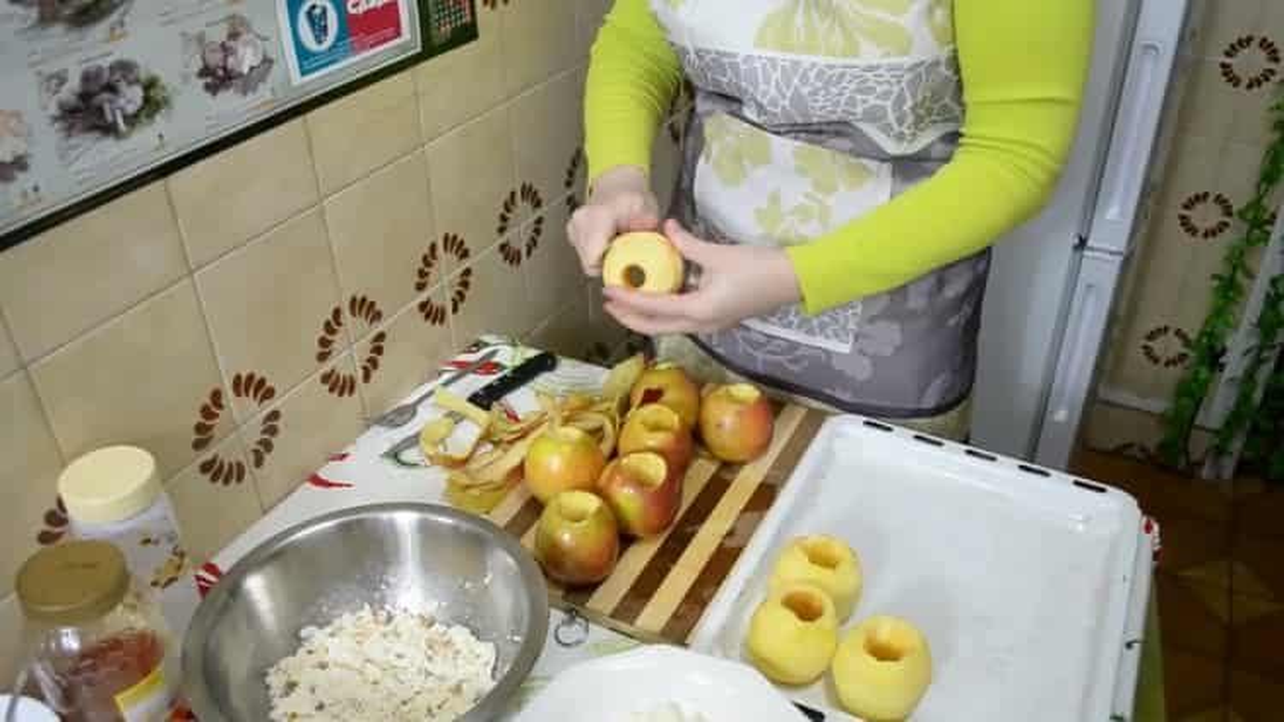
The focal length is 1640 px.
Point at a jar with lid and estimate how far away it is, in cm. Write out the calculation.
Position in the image: (129, 515)
Opposite edges: (83, 455), (194, 604)
Span in the image = √((194 - 83)² + (604 - 455)²) = 186 px
Actual span ≈ 13.1 cm
Distance from the camera = focal length × actual span / span in the image = 1640 × 13.1 / 186 = 115.5 cm
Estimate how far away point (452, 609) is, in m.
1.269
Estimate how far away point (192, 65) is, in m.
1.191
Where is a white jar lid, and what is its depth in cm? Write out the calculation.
Position in the image: (110, 485)
Opposite edges: (62, 497), (156, 474)
Span in the image = √((156 - 62)² + (497 - 474)²) = 97 px
Actual span ≈ 6.8 cm
Distance from the camera = focal length × actual span / span in the image = 1640 × 6.8 / 97 = 115.0 cm
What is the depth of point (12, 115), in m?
1.088
